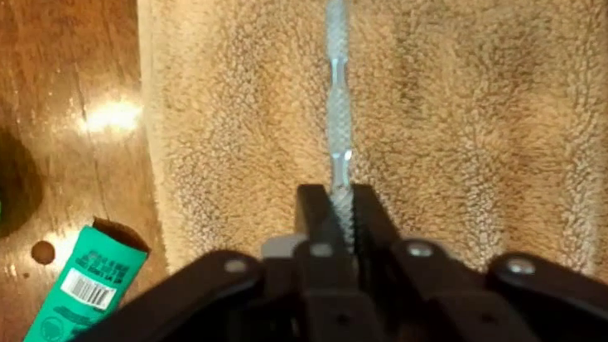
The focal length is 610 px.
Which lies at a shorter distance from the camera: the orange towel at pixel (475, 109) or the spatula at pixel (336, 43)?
the spatula
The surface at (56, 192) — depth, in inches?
10.5 inches
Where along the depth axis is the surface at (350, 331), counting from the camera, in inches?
3.8 inches
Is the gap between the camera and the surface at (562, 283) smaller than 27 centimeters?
yes
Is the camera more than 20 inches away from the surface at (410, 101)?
no
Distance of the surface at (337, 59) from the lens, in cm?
18.1 centimeters
